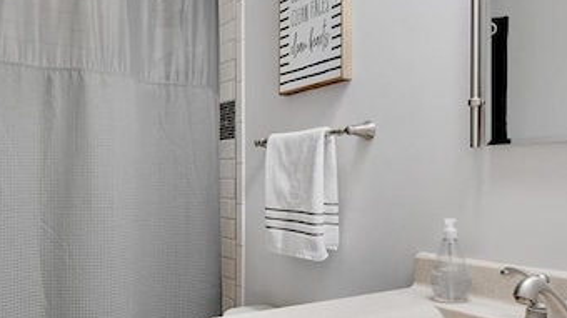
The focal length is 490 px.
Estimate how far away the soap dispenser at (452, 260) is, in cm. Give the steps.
Edges: (450, 217), (450, 303)
Actual size ≈ 16.6 cm
Size in pixels = 303 - 217 = 86 px
Depth = focal length * actual size / size in pixels = 490 * 16.6 / 86 = 94.6 cm
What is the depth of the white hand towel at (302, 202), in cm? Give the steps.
Edges: (302, 130), (302, 259)
Actual size ≈ 33.7 cm
Size in pixels = 259 - 130 = 129 px
Depth = focal length * actual size / size in pixels = 490 * 33.7 / 129 = 128.0 cm
